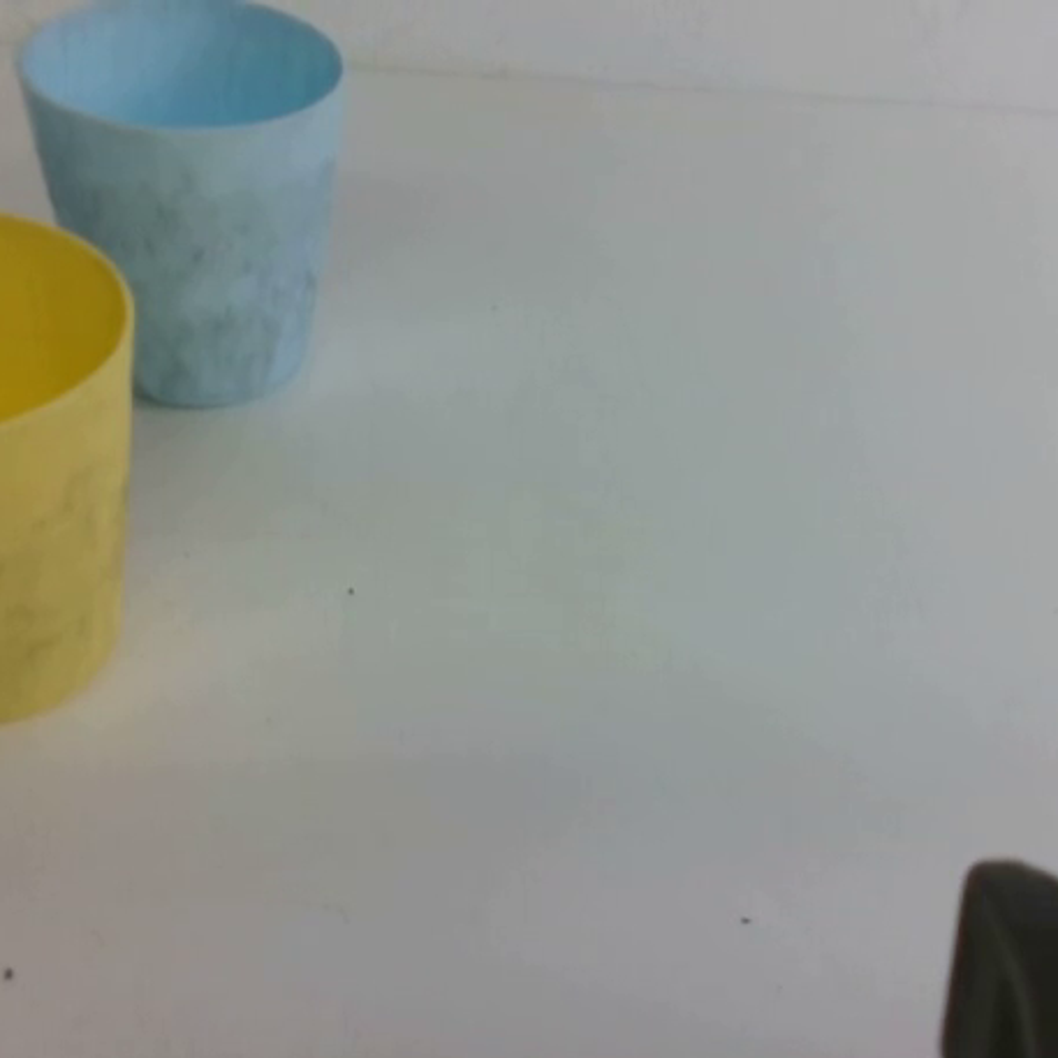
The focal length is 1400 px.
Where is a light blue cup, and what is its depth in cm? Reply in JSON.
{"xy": [204, 149], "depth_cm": 31.8}
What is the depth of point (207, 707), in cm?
30.6
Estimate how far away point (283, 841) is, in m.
0.28
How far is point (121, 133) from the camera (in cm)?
31.6
